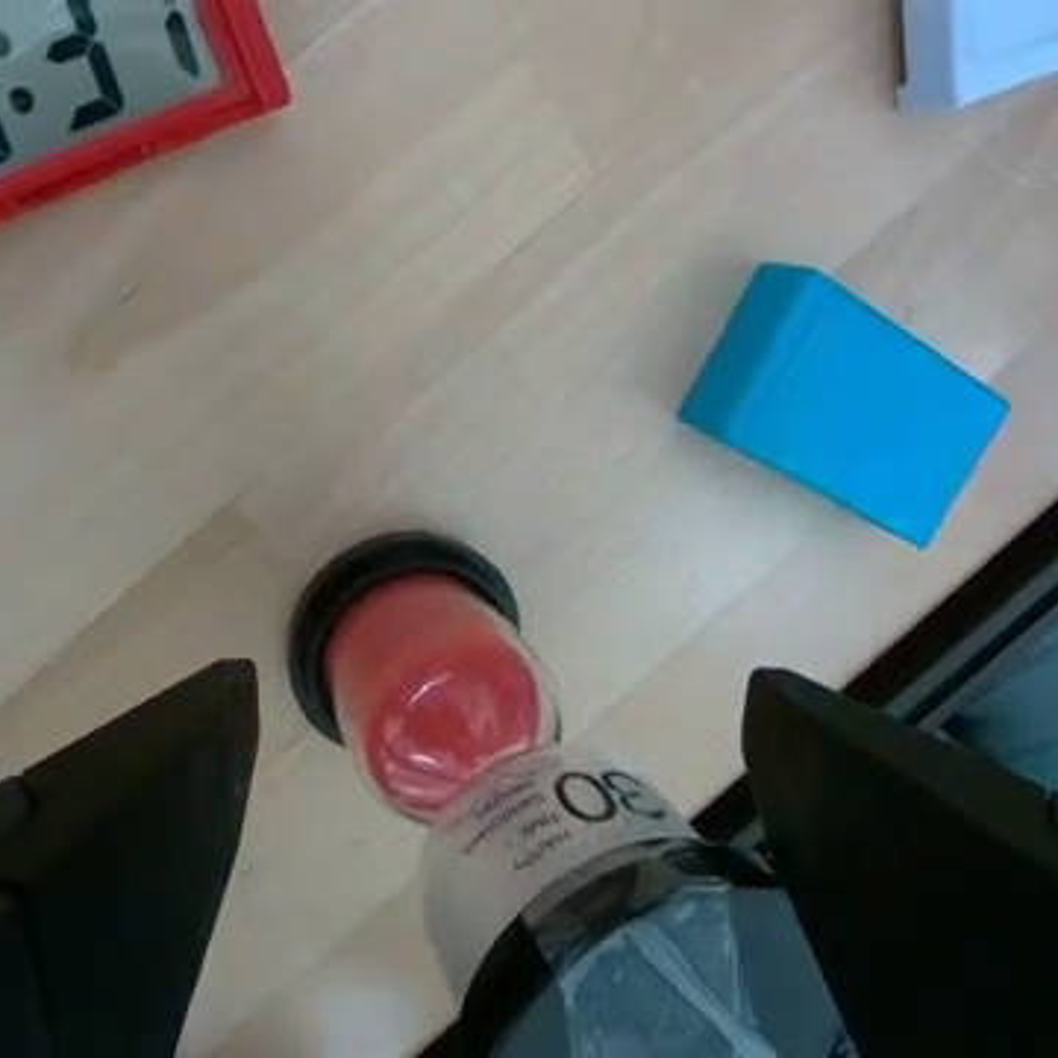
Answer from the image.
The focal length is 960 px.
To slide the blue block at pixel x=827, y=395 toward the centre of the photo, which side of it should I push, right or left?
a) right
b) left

a

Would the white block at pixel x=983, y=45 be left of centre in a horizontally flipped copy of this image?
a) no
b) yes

b

